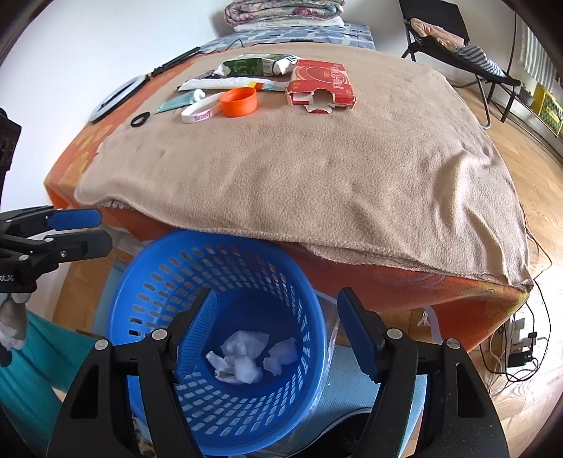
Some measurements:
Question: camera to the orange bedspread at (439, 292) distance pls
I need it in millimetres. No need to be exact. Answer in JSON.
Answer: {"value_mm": 145}

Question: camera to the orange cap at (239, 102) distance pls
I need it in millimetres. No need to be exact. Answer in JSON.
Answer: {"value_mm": 203}

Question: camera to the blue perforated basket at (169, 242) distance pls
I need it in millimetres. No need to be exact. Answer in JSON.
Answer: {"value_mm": 221}

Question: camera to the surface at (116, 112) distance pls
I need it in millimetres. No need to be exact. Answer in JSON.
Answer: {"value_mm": 396}

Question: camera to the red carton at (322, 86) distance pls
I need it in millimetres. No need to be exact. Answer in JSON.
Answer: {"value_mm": 200}

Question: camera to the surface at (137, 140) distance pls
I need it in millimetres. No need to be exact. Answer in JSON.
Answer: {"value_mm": 245}

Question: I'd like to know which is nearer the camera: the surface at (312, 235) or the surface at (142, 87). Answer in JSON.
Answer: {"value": "surface at (312, 235)"}

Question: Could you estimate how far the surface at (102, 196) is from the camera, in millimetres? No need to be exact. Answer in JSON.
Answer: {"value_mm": 205}

